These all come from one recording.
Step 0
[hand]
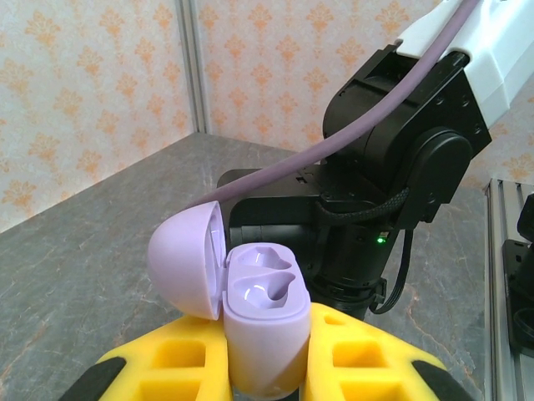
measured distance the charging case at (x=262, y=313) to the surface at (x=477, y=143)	17.0 cm.
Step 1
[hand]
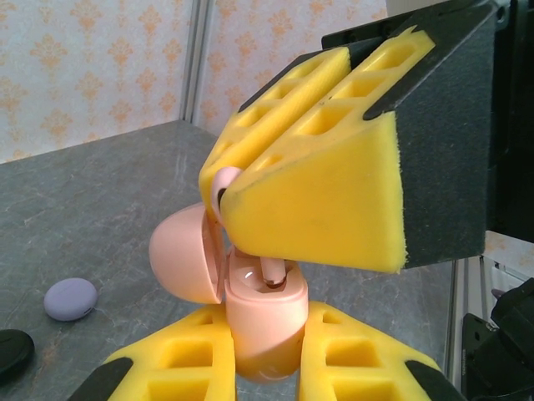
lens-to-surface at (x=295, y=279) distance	7.9 cm.
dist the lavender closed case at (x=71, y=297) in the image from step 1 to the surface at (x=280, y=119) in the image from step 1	35.0 cm.
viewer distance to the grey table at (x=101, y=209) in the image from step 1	49.2 cm.
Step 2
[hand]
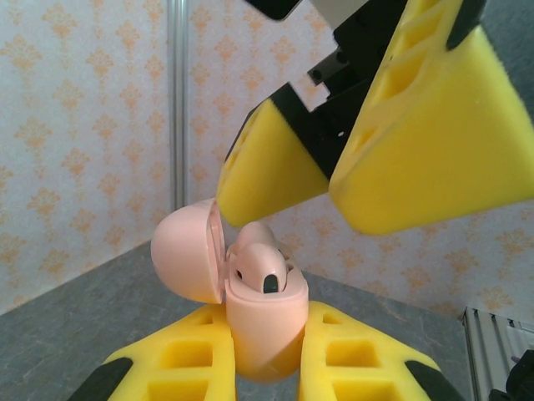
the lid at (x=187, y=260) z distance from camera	7.1 cm.
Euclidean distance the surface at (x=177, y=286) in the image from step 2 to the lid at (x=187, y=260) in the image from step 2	0.8 cm.
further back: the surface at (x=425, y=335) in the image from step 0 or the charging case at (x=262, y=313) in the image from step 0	The surface at (x=425, y=335) in the image from step 0.
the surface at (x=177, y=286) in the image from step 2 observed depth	7.4 cm.
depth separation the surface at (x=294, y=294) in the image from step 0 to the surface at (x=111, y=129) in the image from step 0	64.2 cm.
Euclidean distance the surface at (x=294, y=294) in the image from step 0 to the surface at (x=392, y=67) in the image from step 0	17.1 cm.
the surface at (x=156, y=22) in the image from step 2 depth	72.9 cm.
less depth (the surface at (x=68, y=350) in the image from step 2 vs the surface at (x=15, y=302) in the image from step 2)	The surface at (x=68, y=350) in the image from step 2.
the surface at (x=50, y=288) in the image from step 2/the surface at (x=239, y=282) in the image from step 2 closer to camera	The surface at (x=239, y=282) in the image from step 2.
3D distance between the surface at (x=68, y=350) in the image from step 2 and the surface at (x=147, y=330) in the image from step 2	11.2 cm.
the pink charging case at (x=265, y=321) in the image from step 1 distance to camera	7.1 cm.
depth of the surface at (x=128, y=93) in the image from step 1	70.9 cm.
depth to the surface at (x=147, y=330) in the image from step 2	53.4 cm.
